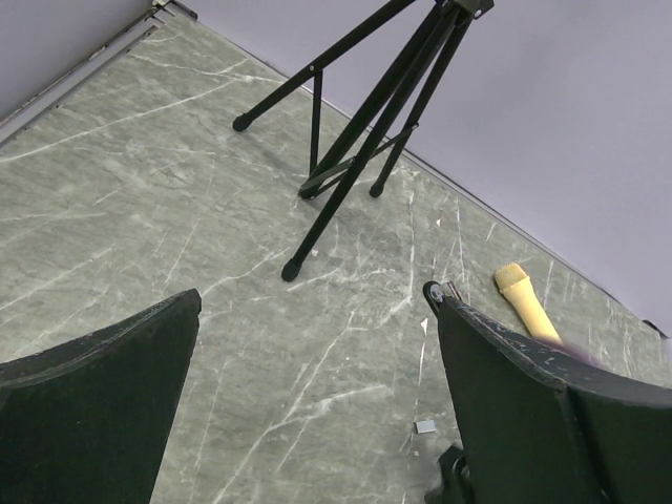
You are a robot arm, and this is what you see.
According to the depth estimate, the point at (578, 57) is 55.7 cm from the camera.
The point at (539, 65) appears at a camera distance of 57.9 cm.
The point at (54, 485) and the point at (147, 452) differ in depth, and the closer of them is the point at (54, 485).
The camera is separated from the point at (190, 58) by 56.8 cm.
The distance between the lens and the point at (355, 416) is 43.7 cm.
